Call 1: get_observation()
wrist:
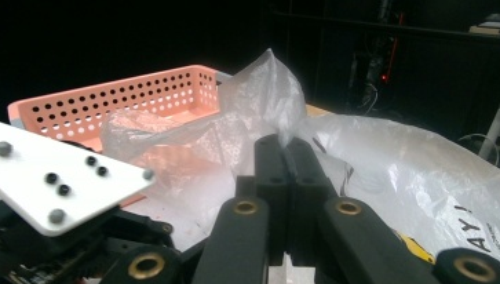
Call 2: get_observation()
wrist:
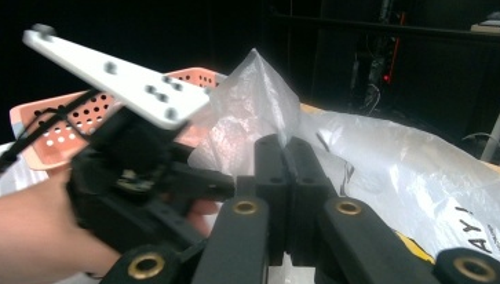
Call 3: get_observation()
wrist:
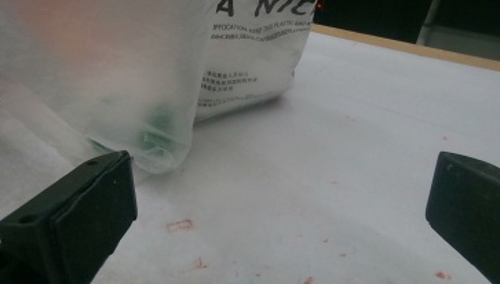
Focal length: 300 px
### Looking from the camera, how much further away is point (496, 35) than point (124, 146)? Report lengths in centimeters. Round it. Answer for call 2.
Approx. 66 cm

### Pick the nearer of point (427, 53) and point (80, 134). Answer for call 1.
Point (80, 134)

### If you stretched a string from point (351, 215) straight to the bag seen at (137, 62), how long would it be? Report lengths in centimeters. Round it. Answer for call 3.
Approx. 14 cm

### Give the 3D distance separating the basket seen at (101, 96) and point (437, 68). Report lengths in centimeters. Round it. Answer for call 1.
Approx. 174 cm

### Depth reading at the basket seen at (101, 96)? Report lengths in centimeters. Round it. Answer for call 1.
Approx. 48 cm

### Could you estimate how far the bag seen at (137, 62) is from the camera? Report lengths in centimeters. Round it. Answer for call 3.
Approx. 14 cm

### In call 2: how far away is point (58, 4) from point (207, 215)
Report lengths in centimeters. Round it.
Approx. 105 cm

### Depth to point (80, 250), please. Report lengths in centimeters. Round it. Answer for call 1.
Approx. 16 cm

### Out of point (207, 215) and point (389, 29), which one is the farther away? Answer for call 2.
Point (389, 29)

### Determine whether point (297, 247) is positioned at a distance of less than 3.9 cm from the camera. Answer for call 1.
No

